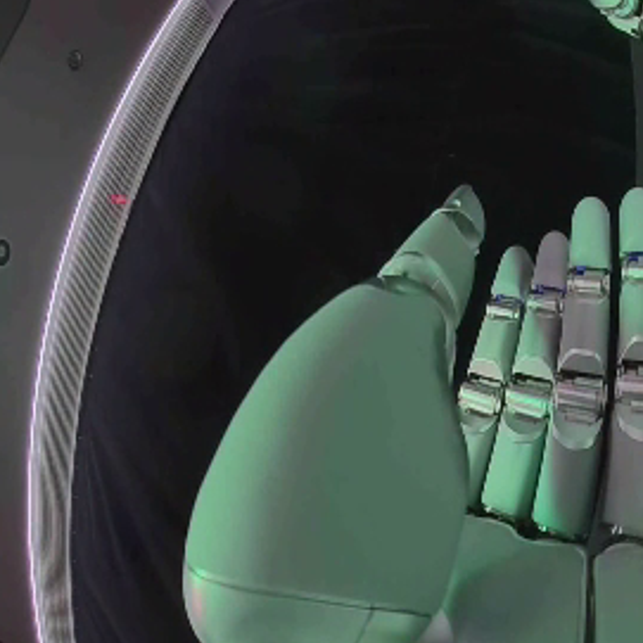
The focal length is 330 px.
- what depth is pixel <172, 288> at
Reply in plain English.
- The distance from the camera to pixel <172, 288> is 89.8 cm.
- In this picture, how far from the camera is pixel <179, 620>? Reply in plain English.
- The z-distance from the camera to pixel <179, 620> is 66.7 cm.
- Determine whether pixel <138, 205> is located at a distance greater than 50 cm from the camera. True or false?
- true
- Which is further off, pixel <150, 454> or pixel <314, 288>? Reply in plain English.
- Of pixel <150, 454> and pixel <314, 288>, the one farther from the camera is pixel <150, 454>.
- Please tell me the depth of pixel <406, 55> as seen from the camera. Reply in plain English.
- The distance from the camera to pixel <406, 55> is 66.0 cm.
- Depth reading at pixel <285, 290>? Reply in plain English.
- The camera is separated from pixel <285, 290> by 67.3 cm.
